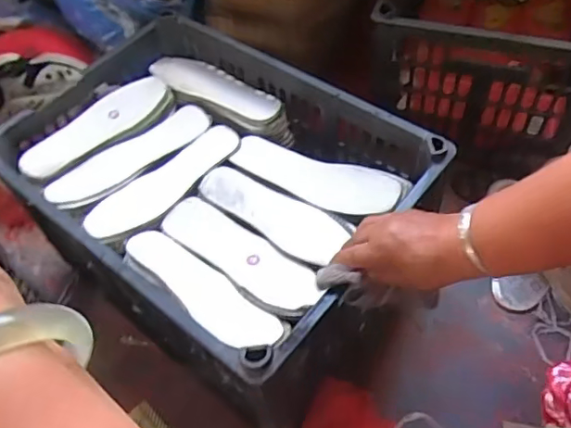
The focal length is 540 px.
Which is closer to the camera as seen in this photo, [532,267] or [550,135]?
[532,267]

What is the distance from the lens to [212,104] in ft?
2.548

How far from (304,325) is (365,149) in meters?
0.312

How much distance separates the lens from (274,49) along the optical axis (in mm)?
971

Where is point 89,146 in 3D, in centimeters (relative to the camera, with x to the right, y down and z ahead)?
(-26.6, -9.1, 73.1)

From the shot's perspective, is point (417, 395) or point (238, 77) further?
point (238, 77)

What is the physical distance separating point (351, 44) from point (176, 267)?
55.1 centimetres

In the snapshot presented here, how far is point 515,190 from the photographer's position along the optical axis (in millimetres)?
414

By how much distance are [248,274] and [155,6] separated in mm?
538

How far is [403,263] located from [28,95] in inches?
35.58

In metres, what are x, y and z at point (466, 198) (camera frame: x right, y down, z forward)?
(0.290, -0.024, 0.863)

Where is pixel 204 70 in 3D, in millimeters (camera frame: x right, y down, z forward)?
(-124, -219, 826)

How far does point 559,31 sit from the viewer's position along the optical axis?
3.303ft

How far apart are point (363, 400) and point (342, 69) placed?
593mm

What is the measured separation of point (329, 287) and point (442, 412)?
12.42 inches

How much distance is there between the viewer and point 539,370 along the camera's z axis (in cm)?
72.8

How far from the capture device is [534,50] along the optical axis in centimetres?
71.9

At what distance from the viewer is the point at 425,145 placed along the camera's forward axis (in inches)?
24.04

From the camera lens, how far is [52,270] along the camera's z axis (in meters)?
0.895

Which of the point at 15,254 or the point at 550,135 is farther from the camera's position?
the point at 15,254

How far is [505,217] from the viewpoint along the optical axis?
1.373ft

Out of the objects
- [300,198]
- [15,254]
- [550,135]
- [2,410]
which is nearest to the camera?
[2,410]

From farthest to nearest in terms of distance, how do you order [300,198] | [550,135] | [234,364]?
[550,135] > [300,198] > [234,364]
